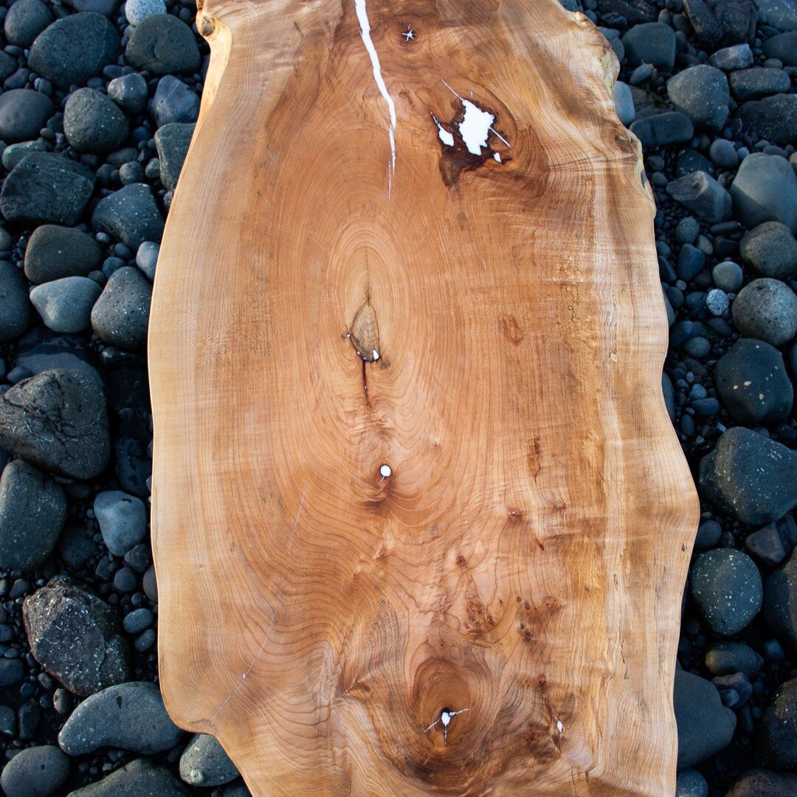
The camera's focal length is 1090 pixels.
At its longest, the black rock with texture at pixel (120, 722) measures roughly 0.5 feet.
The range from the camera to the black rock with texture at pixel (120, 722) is 5.0 feet.
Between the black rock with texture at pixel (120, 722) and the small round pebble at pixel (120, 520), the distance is 1.0 feet.
